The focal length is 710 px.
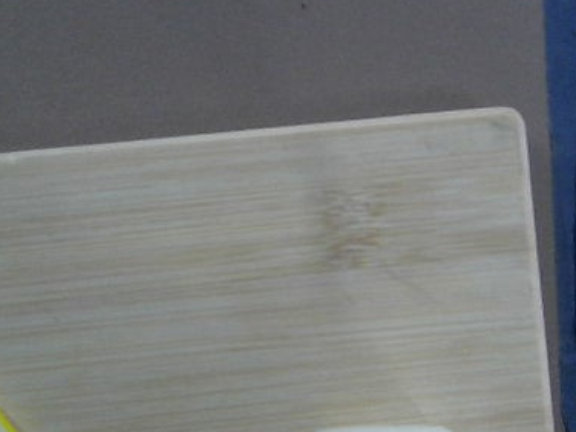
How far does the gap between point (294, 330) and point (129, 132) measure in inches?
2.56

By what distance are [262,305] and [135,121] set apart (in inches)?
2.25

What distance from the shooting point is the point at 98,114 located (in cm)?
18.3

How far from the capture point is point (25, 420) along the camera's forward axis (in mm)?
168

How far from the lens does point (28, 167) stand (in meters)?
0.170

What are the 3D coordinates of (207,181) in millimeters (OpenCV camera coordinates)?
(-19, -8, 168)

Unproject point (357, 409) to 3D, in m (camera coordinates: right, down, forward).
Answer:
(0.016, 0.046, 0.166)

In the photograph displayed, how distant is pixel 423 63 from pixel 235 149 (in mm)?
54

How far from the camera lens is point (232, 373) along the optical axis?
167mm

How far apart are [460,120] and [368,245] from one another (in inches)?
1.45

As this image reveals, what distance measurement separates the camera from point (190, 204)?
6.63 inches

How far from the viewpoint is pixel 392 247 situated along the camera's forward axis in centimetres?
16.6

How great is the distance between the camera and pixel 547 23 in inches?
7.08

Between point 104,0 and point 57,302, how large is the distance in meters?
0.076

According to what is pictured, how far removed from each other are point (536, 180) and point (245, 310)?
8.1cm

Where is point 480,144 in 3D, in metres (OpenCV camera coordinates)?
(0.045, -0.017, 0.166)

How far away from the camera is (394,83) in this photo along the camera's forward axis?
18.1 cm

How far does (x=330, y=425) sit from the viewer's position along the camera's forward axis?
166mm
